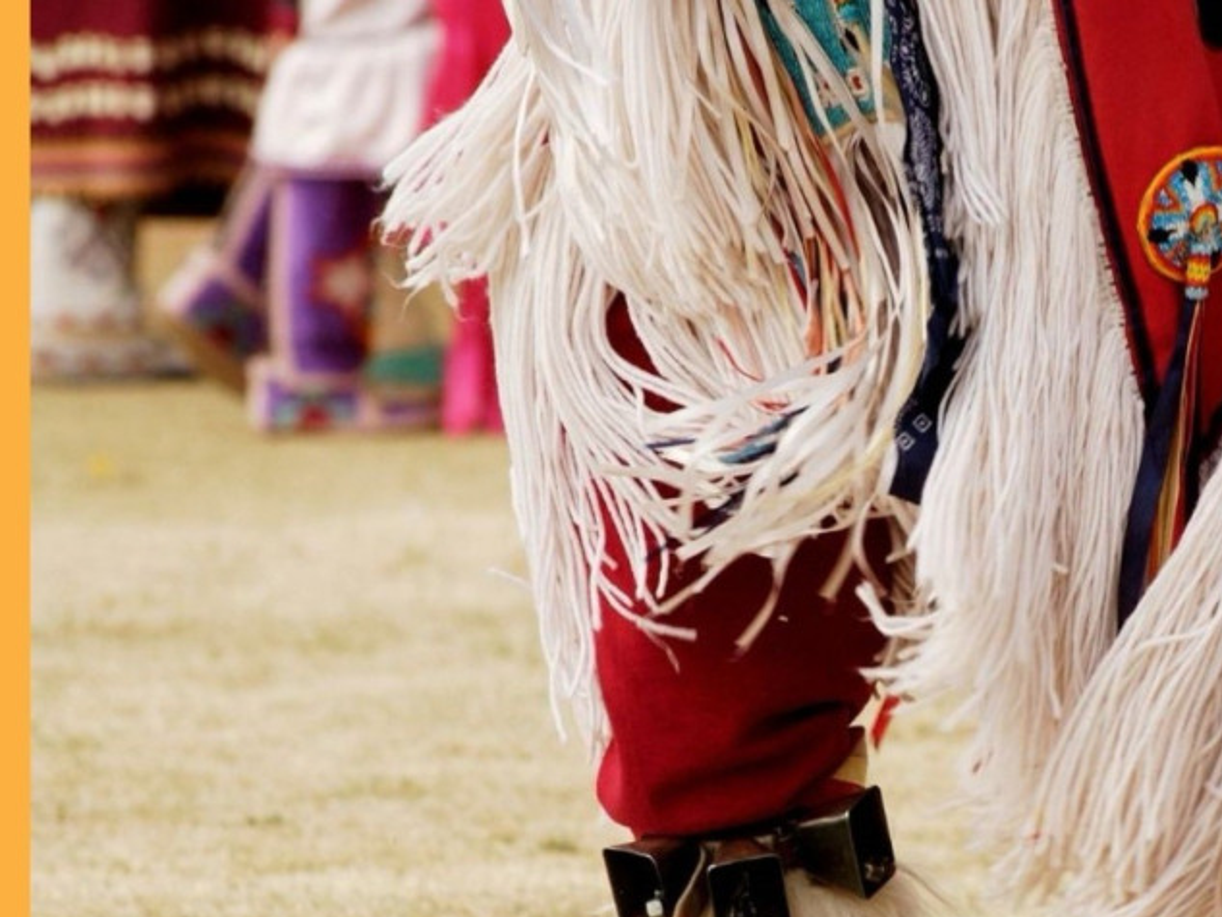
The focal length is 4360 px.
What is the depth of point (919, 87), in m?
2.282
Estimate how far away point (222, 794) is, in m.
3.620
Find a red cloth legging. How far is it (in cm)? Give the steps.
Position in the image: (726, 692)
Edges: (684, 834), (807, 541)
Size in the image = √((807 - 684)² + (834 - 541)²) = 318 px
Physical size ≈ 17.8 cm
Depth = focal length × physical size / size in the image = 4360 × 17.8 / 318 = 244.1 cm
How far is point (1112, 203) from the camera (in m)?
2.254
